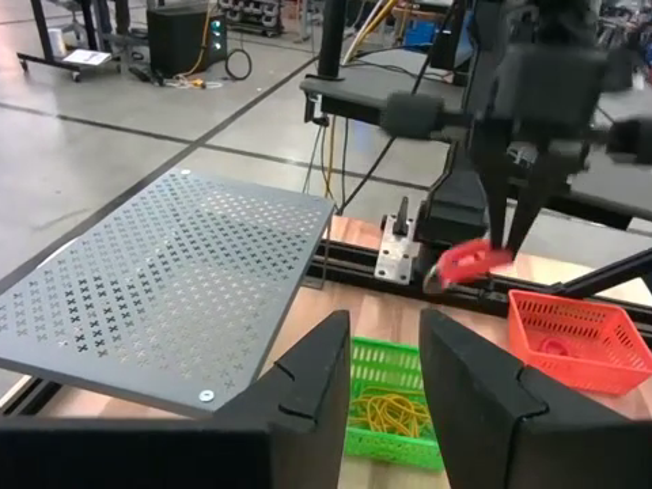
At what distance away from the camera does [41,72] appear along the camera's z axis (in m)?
3.911

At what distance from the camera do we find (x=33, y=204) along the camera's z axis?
2.271 meters

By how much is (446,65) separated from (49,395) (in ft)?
3.345

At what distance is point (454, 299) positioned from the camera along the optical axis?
23.47 inches

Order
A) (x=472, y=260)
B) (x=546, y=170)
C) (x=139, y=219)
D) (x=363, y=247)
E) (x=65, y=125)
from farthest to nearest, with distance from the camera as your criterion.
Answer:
1. (x=65, y=125)
2. (x=363, y=247)
3. (x=139, y=219)
4. (x=472, y=260)
5. (x=546, y=170)

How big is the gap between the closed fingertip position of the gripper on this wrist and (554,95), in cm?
18.8

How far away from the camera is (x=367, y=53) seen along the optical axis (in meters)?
1.193

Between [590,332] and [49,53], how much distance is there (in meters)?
4.575

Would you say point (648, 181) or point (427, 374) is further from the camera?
point (648, 181)

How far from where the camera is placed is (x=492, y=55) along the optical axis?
0.460 metres

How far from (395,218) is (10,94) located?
12.660 feet

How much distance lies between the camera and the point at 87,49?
4071 mm

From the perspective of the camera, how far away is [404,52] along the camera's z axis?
128.3cm

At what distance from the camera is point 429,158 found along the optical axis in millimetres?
3166

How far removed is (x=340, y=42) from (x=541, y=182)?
2.567 ft

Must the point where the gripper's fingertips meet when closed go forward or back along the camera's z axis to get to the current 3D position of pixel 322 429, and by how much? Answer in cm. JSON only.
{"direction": "back", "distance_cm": 4.7}

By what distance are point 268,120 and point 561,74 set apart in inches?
134.04

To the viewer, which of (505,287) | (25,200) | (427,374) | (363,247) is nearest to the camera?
(427,374)

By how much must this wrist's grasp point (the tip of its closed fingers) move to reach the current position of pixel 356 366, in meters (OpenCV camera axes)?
(0.018, 0.111, 0.362)

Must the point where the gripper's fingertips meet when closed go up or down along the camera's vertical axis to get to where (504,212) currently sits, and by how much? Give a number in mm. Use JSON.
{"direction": "up", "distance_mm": 41}

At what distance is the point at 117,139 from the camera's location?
297.8 cm

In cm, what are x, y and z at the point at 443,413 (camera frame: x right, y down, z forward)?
(2.4, 3.4, 8.7)

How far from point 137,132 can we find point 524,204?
3235 millimetres

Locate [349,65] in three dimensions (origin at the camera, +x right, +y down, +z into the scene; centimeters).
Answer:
(6.1, -44.5, 109.6)

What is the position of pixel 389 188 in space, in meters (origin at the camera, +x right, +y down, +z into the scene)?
(0.399, -0.351, 2.736)

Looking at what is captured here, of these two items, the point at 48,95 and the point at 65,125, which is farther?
the point at 48,95
